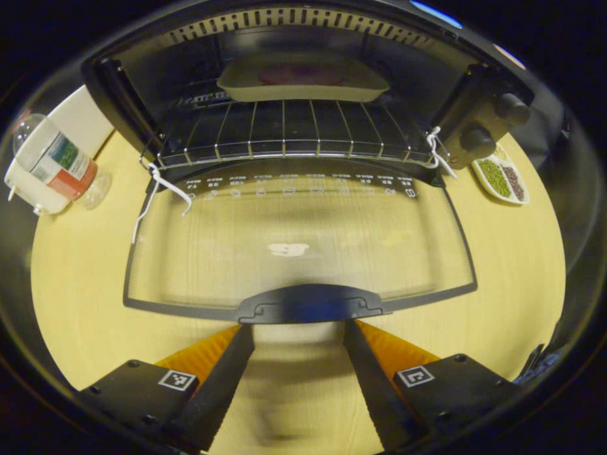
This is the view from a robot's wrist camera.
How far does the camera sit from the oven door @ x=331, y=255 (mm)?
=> I'd estimate 172mm.
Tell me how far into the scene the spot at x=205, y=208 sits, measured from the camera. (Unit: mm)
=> The depth is 186mm.
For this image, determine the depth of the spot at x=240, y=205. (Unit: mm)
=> Roughly 188mm.
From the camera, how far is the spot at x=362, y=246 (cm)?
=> Depth: 17.6cm.
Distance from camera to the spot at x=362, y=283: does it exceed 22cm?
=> no
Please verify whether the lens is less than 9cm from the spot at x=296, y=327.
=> no
